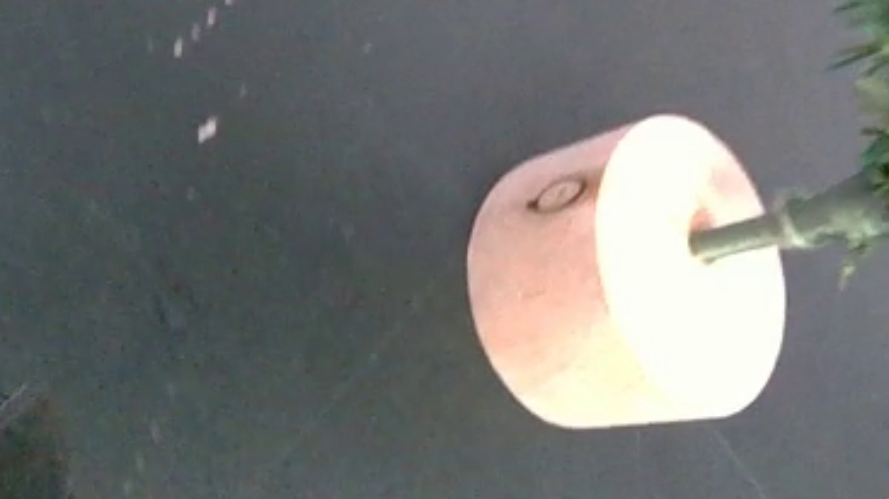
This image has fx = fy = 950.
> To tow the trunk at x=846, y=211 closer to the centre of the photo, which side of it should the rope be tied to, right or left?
left
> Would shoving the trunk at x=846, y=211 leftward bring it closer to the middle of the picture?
yes
